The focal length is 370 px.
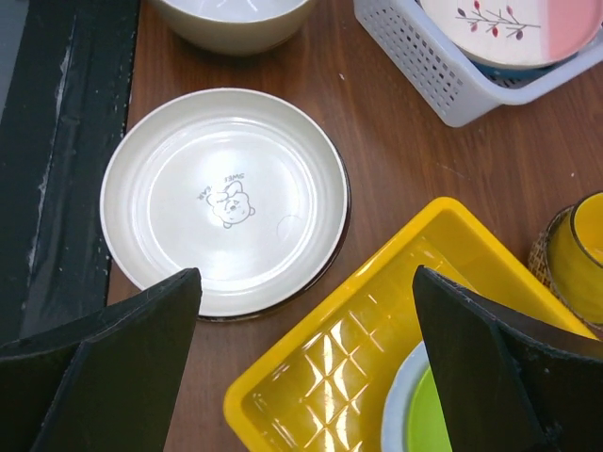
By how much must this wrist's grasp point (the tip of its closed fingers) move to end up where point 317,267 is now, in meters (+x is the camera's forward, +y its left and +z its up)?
(0.138, -0.008, -0.010)

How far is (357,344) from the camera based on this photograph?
0.32 m

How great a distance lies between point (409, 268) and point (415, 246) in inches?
0.92

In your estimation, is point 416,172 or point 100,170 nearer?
point 100,170

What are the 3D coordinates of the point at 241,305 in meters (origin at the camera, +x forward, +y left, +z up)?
(0.281, 0.051, -0.056)

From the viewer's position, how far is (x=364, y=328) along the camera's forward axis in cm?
32.8

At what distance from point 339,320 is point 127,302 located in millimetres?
243

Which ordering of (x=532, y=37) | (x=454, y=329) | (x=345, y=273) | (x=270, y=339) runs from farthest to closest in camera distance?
(x=532, y=37) > (x=345, y=273) > (x=270, y=339) > (x=454, y=329)

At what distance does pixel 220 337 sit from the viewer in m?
0.32

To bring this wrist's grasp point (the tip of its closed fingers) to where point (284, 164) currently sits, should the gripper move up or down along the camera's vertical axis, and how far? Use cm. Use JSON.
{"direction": "up", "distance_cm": 7.9}

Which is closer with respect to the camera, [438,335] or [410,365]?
[438,335]

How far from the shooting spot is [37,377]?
6.1 cm

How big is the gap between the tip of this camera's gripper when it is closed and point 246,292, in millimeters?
154

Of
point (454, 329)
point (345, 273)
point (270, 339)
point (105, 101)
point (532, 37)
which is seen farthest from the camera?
point (532, 37)

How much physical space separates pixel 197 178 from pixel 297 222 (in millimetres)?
96

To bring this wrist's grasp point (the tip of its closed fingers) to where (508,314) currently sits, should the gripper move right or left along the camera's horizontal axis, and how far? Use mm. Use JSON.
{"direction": "right", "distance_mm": 52}

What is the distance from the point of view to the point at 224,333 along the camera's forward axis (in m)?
0.32

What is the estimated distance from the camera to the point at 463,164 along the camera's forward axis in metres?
0.40

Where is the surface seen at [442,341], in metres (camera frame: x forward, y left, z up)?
(0.118, -0.043, -0.035)

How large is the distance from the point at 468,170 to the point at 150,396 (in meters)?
0.38

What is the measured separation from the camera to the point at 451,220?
317 mm

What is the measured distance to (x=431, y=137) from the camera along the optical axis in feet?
1.33

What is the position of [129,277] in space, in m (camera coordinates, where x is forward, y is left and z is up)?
(0.274, 0.134, -0.034)

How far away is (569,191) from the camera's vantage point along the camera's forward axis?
0.41 metres

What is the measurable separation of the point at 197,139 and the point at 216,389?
0.21 m

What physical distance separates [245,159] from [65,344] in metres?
0.27
